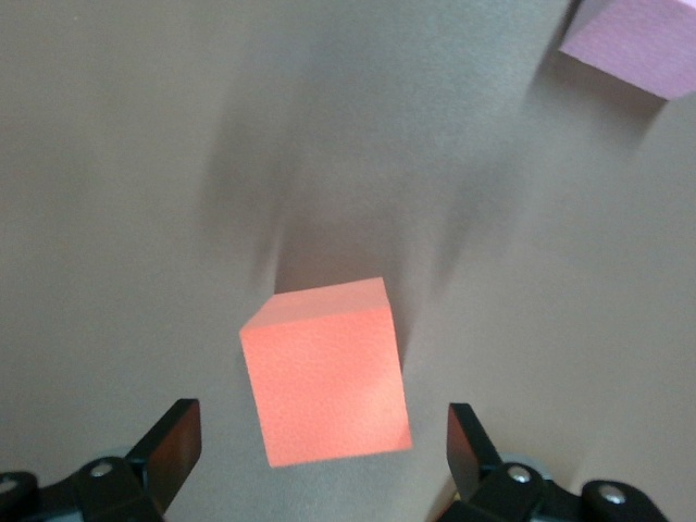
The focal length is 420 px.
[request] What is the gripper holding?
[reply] The gripper isn't holding anything.
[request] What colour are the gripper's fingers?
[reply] The gripper's fingers are mostly black.
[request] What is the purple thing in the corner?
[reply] It looks like a block, only partly in view.
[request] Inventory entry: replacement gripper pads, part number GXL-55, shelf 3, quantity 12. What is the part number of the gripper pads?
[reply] GXL-55
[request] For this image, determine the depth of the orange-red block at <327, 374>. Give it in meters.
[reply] 0.166 m
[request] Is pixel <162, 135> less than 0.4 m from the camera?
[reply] Yes
